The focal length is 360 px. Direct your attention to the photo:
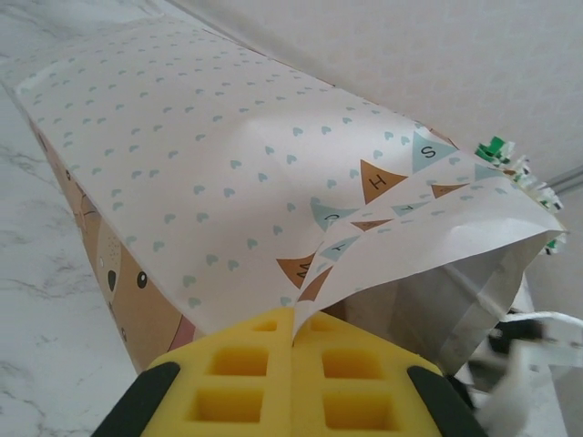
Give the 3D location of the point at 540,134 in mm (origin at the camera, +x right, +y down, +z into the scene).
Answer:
(514, -171, 720)

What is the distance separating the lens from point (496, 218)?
0.302 feet

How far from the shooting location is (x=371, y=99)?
68.6cm

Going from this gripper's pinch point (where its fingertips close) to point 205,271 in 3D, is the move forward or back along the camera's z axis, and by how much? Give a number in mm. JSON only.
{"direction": "forward", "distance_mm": 37}

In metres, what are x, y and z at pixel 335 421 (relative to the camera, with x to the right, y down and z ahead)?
(0.008, 0.034, 0.059)

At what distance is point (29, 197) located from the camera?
327 millimetres

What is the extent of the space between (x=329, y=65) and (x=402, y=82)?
0.138m

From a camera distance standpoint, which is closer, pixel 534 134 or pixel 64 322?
pixel 64 322

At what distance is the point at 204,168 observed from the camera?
15.6 cm

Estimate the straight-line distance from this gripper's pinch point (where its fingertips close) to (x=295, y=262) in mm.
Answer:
34

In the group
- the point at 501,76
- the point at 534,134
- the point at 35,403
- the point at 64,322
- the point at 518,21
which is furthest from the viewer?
the point at 534,134

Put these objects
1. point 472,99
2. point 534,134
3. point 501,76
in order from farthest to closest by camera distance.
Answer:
point 534,134 → point 472,99 → point 501,76

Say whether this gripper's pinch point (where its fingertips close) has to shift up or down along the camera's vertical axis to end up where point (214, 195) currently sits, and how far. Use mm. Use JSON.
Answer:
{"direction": "up", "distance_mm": 39}

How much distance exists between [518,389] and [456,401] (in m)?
0.150

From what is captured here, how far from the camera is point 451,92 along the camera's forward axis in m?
0.651

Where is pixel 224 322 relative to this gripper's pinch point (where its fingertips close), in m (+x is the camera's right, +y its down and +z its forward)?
(-0.023, 0.005, 0.023)

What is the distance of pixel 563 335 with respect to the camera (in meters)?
0.169

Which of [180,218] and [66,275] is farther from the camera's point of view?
[66,275]

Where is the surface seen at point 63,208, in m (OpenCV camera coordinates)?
(-0.218, -0.009, 0.339)

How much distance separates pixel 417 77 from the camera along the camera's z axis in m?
0.633

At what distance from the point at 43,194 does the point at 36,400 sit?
179mm

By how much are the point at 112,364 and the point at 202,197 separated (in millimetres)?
244

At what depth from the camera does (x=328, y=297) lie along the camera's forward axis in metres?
0.080

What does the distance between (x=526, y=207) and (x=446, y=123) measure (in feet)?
2.284

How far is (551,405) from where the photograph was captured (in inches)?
25.38

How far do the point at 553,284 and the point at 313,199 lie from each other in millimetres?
880

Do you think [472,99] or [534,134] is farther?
[534,134]
